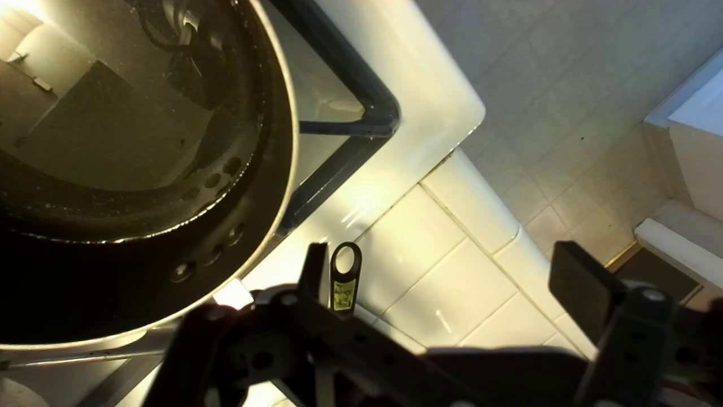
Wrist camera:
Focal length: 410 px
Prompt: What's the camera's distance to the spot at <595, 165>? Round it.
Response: About 1.8 m

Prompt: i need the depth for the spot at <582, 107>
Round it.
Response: About 1.6 m

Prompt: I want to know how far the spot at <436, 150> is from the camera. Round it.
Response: About 0.3 m

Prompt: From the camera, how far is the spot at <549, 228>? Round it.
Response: About 1.9 m

